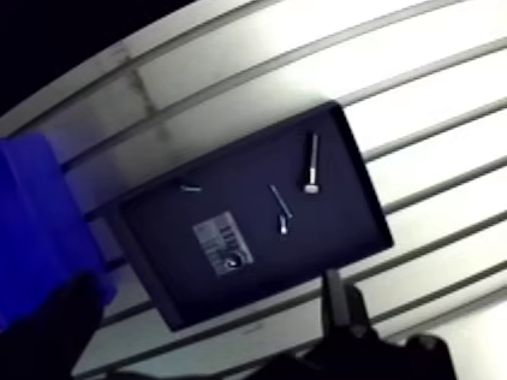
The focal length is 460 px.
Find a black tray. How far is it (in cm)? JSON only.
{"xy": [196, 283], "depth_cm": 40.5}
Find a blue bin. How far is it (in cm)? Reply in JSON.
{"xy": [19, 237], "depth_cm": 39.3}
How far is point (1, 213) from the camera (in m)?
0.384
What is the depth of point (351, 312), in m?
0.143
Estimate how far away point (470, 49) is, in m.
0.346
